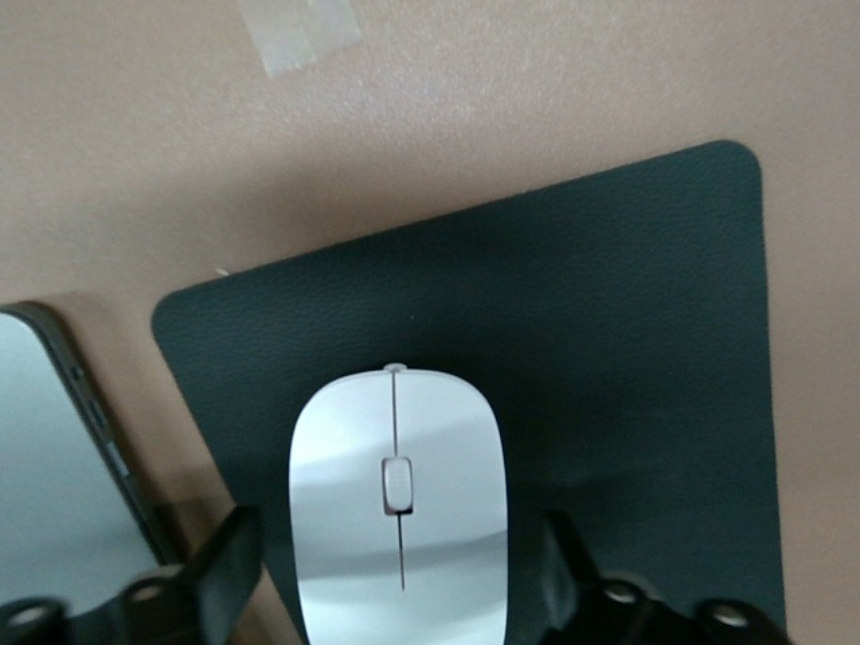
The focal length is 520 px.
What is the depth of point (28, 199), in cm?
12.7
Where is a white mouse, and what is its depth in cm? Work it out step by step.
Pixel: (398, 496)
Edges: (290, 504), (505, 504)
Size in the image = 505 - 290 = 215 px
True size: about 5.7 cm
Distance = focal length * true size / size in the image = 520 * 5.7 / 215 = 13.8 cm
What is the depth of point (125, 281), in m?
0.134
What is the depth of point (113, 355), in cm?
14.1
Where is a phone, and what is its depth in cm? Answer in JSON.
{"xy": [82, 531], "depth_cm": 14.7}
